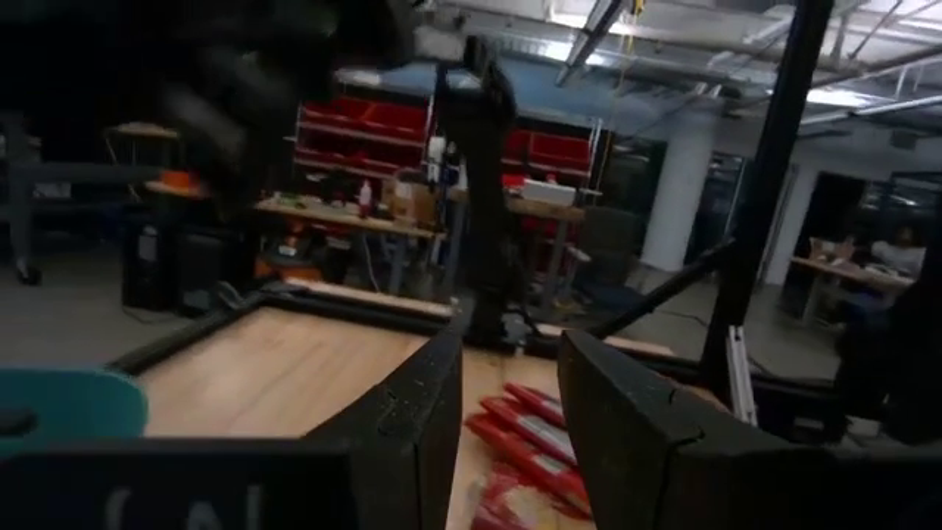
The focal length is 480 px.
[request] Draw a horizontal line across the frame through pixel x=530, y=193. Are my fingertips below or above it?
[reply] below
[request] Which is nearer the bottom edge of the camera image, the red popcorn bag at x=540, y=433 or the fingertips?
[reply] the red popcorn bag at x=540, y=433
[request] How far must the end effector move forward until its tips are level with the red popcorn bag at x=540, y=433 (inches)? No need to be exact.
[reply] 11 inches
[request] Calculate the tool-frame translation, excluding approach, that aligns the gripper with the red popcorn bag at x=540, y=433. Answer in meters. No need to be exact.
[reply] right by 0.05 meters / down by 0.24 meters
